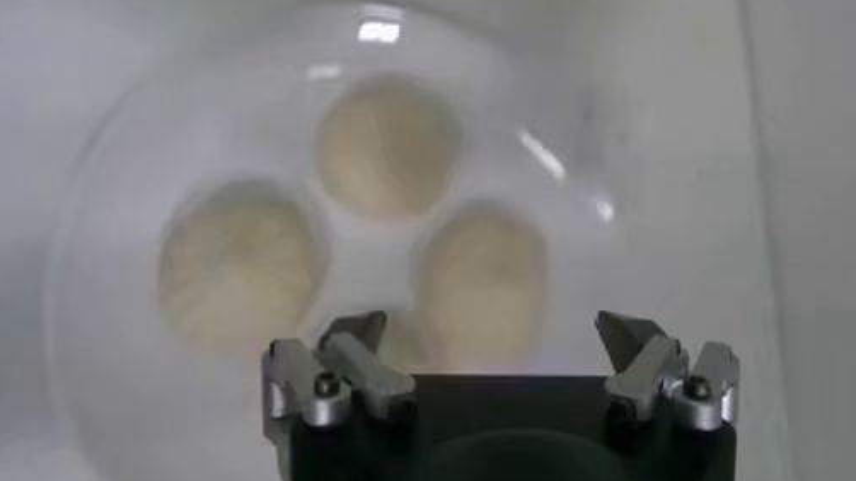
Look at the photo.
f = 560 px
Jaw opening for the baozi at 389,147?
8.1 cm

Camera-to-baozi at 389,147 range?
32.8 cm

